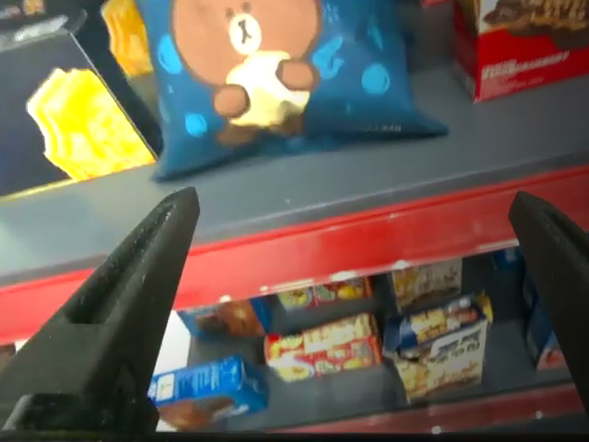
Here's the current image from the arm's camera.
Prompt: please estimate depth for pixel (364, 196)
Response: 24.0 centimetres.

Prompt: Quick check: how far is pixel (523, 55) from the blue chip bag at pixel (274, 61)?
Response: 15.8 centimetres.

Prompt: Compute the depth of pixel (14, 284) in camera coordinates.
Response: 27.5 centimetres.

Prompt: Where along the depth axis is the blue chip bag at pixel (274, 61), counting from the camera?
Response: 22.1 centimetres.

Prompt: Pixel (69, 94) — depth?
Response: 27.7 centimetres.

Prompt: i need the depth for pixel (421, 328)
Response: 42.5 centimetres.

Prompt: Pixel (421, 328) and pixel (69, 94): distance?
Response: 37.2 centimetres.

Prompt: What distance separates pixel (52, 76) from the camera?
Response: 26.9 centimetres.

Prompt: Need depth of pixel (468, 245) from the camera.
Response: 23.6 centimetres.

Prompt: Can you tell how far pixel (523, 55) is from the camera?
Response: 25.0 centimetres.

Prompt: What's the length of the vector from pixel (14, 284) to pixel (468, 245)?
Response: 28.4 centimetres.

